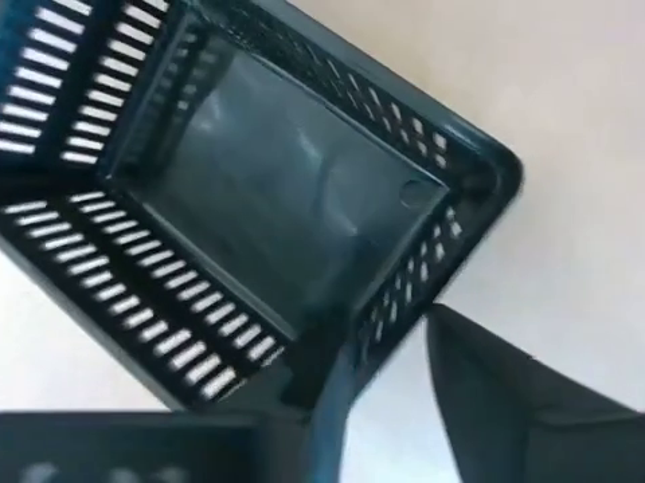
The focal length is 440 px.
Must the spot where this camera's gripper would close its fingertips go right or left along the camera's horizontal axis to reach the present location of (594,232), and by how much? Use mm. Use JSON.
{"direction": "right", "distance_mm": 77}

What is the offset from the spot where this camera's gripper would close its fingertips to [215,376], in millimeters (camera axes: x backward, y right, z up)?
(-47, -55, -27)

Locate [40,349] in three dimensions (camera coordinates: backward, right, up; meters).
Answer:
(-0.238, -0.149, -0.057)

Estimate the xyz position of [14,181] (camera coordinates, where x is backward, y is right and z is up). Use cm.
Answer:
(-17.1, -11.7, 2.3)

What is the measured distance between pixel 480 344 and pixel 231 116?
0.447ft

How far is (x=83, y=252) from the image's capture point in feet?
0.554

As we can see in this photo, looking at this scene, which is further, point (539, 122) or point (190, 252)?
point (190, 252)

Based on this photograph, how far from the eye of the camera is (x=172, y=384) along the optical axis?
14.3 cm

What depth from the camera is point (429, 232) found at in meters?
0.146

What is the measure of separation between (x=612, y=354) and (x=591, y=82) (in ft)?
0.309

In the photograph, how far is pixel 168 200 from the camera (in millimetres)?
193

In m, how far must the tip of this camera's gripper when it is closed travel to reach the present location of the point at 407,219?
0.056

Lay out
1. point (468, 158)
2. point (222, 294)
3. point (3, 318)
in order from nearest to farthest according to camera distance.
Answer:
point (468, 158)
point (222, 294)
point (3, 318)

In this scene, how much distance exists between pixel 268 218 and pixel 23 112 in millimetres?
94

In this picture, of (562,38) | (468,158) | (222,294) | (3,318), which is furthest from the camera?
(3,318)

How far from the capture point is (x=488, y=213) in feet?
0.318

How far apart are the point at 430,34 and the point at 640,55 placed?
0.224ft

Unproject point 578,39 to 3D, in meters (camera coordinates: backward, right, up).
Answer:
(-0.138, 0.085, 0.067)

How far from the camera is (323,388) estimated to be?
0.064m

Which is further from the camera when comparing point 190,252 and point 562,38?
point 190,252

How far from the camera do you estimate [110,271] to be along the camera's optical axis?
168 millimetres

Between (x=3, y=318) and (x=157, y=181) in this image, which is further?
(x=3, y=318)

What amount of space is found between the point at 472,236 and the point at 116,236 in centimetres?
14.4

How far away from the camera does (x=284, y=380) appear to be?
0.218 feet

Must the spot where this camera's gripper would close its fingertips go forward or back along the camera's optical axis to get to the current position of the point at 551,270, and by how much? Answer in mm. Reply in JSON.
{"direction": "forward", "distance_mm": 41}

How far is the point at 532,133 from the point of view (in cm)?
14.6
